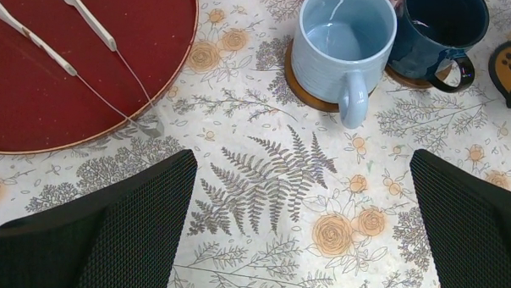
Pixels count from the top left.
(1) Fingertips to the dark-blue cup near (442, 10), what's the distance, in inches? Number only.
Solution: 12.6
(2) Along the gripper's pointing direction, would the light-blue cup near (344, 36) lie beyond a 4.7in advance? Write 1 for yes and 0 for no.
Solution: 1
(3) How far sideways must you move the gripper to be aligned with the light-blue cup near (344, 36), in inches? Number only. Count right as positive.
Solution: 1.6
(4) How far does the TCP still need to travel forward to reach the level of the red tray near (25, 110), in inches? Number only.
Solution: 5.9
